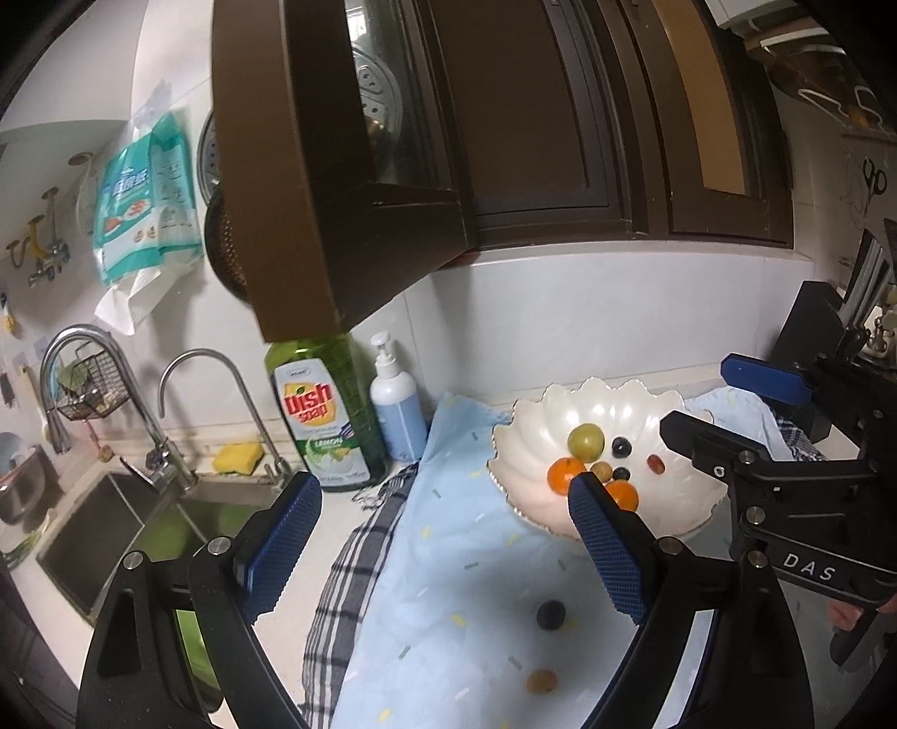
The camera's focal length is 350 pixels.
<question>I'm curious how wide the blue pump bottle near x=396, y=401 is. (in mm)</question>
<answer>~57mm</answer>
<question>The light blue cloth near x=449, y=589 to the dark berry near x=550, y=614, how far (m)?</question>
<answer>~0.100m</answer>
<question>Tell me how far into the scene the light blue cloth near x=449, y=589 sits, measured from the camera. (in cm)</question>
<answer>~28.6cm</answer>
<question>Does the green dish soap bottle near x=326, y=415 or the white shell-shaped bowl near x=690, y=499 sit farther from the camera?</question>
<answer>the green dish soap bottle</answer>
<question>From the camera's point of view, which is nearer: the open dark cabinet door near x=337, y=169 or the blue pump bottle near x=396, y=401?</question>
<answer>the open dark cabinet door</answer>
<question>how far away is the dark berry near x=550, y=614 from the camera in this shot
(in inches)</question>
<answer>~9.1in</answer>
